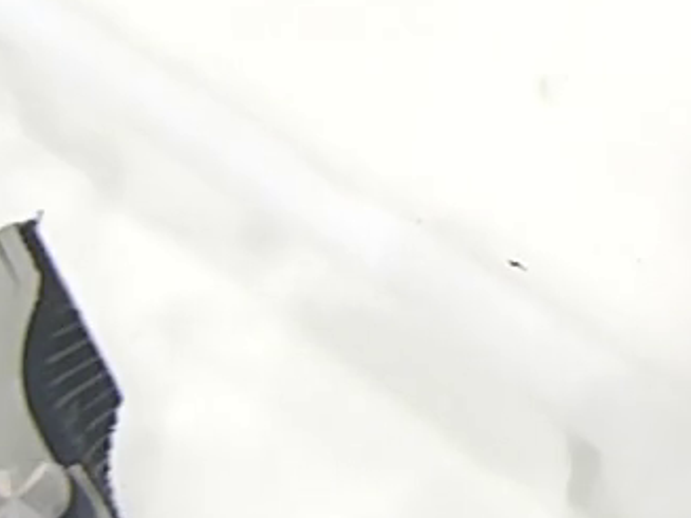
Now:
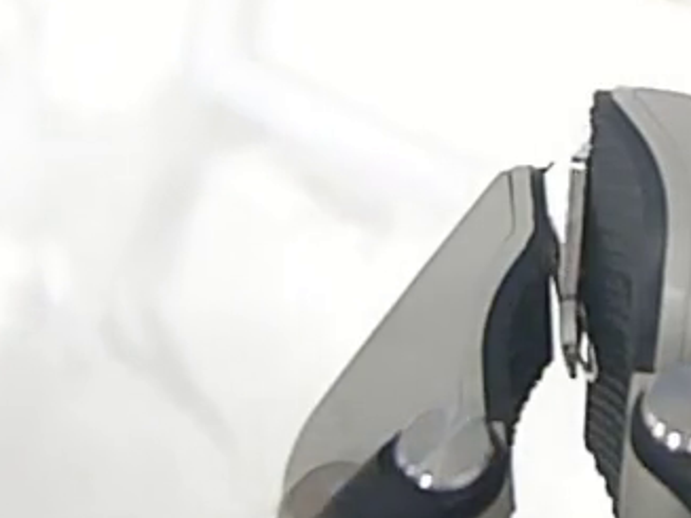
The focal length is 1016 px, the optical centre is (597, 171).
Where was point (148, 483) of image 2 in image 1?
out of view
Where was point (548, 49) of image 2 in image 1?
out of view
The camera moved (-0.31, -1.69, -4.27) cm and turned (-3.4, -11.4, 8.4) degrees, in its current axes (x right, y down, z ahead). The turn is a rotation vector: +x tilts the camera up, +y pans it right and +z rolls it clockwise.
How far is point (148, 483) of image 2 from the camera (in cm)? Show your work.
In image 1: out of view, so can't triangulate
Estimated depth ≈ 40.5 cm
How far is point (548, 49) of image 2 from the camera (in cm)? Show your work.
In image 1: out of view, so can't triangulate
Estimated depth ≈ 27.6 cm
